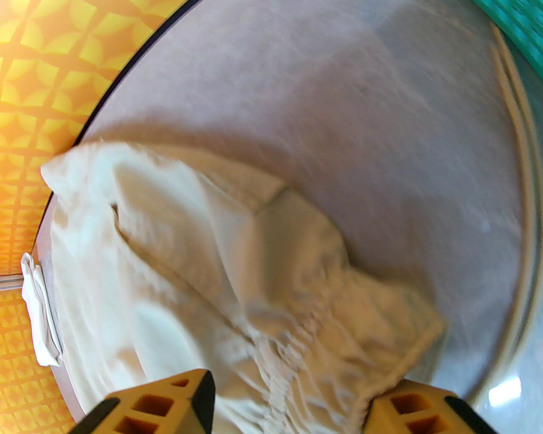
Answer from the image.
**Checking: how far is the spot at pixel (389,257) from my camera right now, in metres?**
0.10 m

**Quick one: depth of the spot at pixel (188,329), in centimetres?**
13 cm

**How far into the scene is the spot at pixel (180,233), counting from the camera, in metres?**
0.15 m

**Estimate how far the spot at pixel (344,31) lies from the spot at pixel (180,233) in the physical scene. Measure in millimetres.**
133 mm

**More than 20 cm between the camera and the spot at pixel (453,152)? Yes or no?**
no

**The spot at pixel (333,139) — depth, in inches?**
4 in

